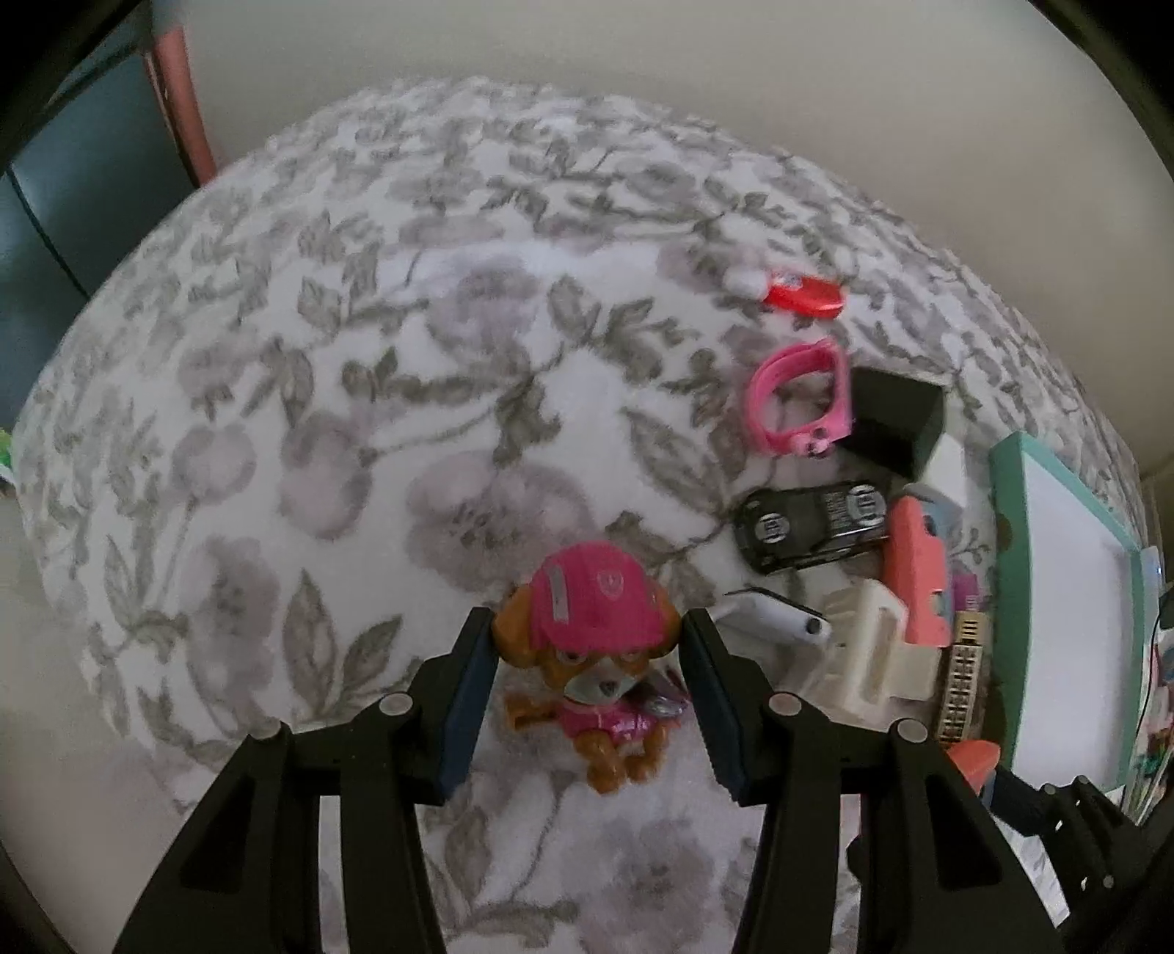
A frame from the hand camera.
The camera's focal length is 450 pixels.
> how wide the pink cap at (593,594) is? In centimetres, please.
2.9 cm.
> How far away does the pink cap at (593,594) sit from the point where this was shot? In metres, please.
0.102 m.
